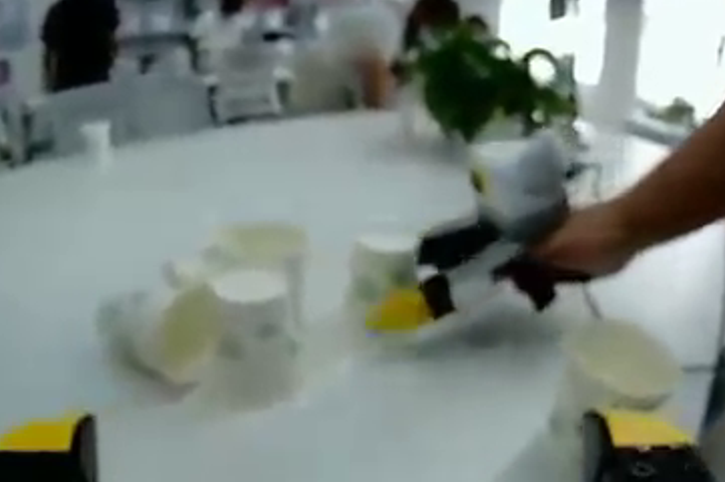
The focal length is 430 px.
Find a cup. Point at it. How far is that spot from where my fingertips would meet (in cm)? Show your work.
Where the fingertips would meet: at (313, 403), depth: about 12.4 cm
Cup: at (252, 374), depth: about 27.1 cm
Ahead = object depth - fingertip depth = 27.1 - 12.4 = 14.7 cm
Right of the fingertips: about -4.4 cm
Down from the fingertips: about 4.0 cm
Straight-line distance = sqrt(ahead^2 + right^2 + down^2) = sqrt(14.7^2 + (-4.4)^2 + 4.0^2) = 15.9 cm
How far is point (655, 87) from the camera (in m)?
3.88
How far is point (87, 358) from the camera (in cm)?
31.5
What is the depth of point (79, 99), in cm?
119.3
